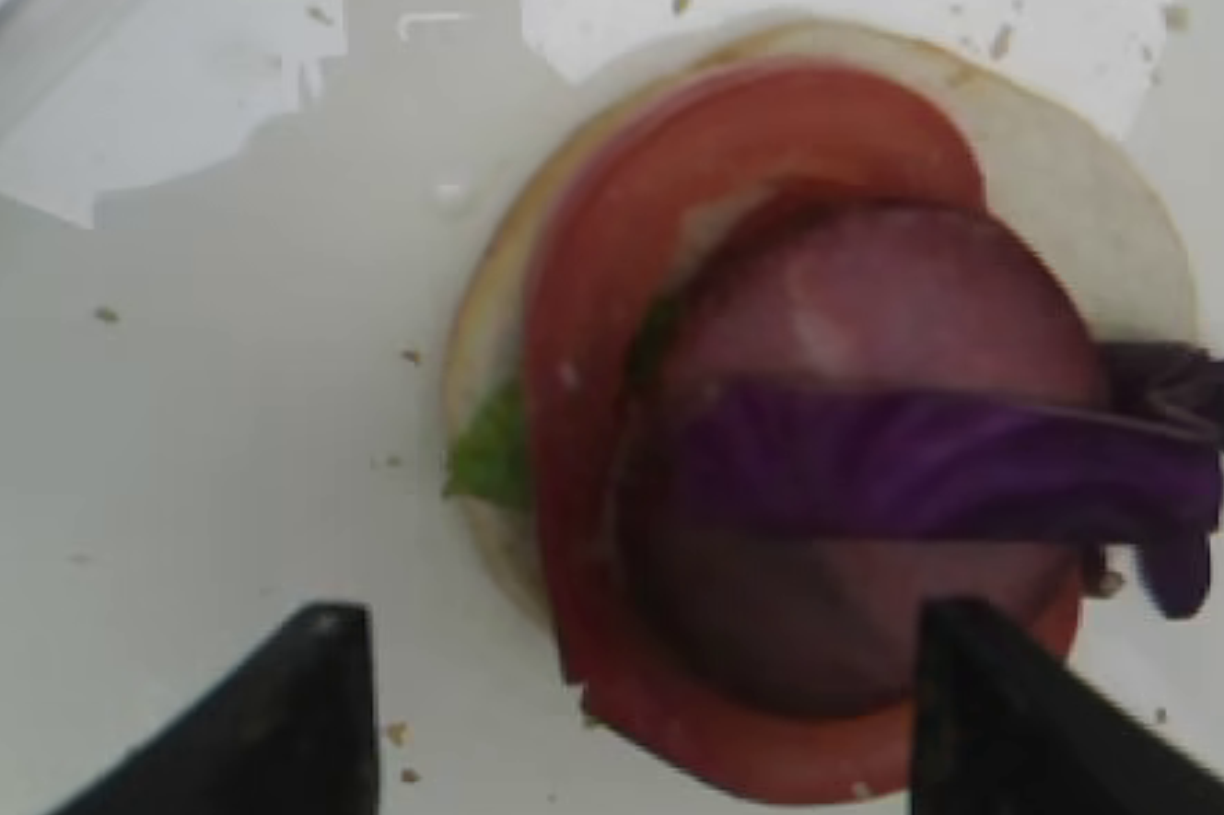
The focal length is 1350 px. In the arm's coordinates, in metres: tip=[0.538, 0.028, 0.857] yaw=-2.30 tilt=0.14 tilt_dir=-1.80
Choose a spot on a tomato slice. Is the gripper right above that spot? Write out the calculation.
Tomato slice: pixel (775, 125)
Spot straight below the gripper: (609, 551)
Gap right in the picture ≈ 0.020 m
Gap up in the picture ≈ 0.046 m
Picture right, in the arm's axes = (cos(yaw), sin(yaw)) = (cos(-2.30), sin(-2.30)) = (-0.666, -0.746)
Picture up, in the arm's axes = (-sin(yaw), cos(yaw)) = (0.746, -0.666)
Move = gap right × picture right + gap up × picture up = 0.020 × (-0.666, -0.746) + 0.046 × (0.746, -0.666) = (0.021, -0.046) m
New position = tip + move = (0.538, 0.028) + (0.021, -0.046) = (0.559, -0.018) m
Distance to move = √(0.021² + (-0.046)²) = 0.051 m
Lined up (within 0.02 m)? 0.051 ≥ 0.02, so no
